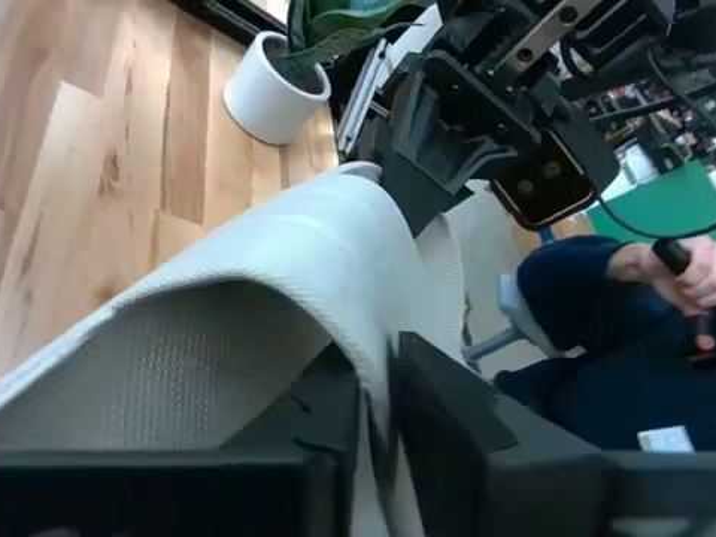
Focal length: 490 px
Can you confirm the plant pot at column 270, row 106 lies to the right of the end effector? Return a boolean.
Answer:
False
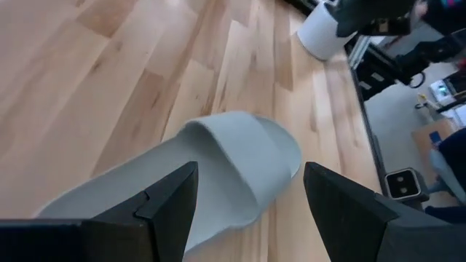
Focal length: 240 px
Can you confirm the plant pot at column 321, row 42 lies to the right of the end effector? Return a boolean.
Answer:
True
